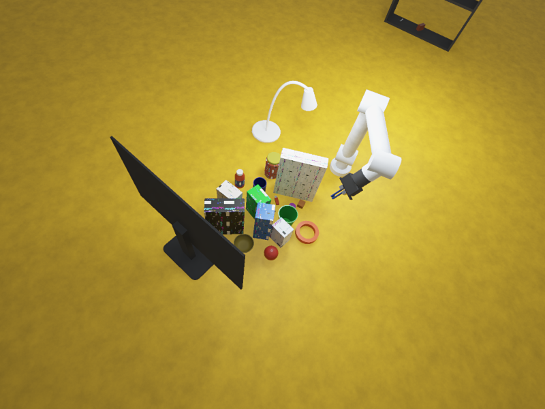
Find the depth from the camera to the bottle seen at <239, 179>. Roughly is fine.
Its depth is about 5 ft.
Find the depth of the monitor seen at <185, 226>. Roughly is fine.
Its depth is about 4 ft.
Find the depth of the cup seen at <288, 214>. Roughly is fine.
Its depth is about 5 ft.
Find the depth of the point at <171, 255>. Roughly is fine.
Its depth is about 4 ft.
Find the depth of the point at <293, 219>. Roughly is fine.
Its depth is about 5 ft.
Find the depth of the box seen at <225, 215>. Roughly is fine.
Its depth is about 4 ft.
